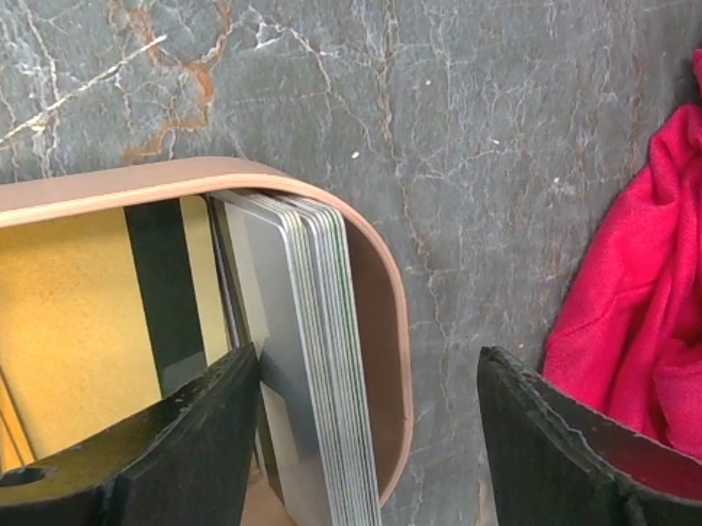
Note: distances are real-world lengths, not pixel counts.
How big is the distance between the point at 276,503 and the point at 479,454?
0.086m

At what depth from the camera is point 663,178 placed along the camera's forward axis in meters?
0.205

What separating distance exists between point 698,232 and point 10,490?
0.202 m

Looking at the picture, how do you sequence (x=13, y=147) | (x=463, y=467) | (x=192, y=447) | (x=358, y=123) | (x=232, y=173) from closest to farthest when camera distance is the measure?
(x=192, y=447) → (x=232, y=173) → (x=13, y=147) → (x=358, y=123) → (x=463, y=467)

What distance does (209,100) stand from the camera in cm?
16.0

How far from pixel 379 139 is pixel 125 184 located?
0.256 feet

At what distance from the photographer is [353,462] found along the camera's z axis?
135mm

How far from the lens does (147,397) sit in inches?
6.33

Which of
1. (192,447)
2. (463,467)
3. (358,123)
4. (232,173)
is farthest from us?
(463,467)

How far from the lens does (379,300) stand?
0.486ft

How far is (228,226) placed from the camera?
0.143 m

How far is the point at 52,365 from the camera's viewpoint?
14.8 cm

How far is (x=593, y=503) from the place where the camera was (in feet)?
0.225

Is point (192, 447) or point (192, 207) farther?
point (192, 207)

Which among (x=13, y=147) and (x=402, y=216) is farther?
(x=402, y=216)

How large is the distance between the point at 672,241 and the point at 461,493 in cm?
11.6

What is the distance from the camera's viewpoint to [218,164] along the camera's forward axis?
13.7 centimetres

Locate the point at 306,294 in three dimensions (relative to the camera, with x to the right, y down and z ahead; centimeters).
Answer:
(-0.8, 0.6, 11.9)

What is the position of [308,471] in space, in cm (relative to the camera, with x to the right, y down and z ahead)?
(-1.0, 4.8, 14.2)

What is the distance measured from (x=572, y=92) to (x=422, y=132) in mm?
53

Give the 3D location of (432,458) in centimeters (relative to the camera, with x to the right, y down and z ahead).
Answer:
(2.9, 6.9, 21.9)

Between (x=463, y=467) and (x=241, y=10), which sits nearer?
(x=241, y=10)

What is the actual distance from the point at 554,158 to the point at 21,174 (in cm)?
15.2
